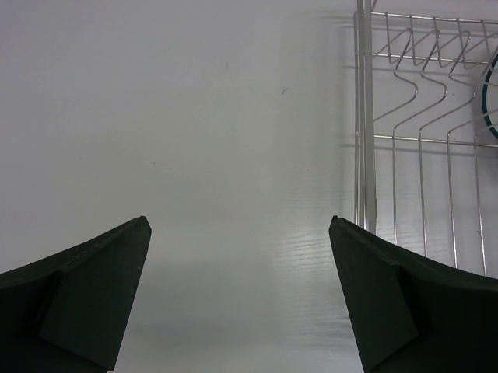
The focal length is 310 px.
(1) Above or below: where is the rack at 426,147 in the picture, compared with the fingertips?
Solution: Above.
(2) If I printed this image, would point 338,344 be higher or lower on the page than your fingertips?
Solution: Lower.
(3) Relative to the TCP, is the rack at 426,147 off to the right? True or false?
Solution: true
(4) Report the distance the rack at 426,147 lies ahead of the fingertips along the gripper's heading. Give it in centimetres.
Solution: 18.5 cm forward.
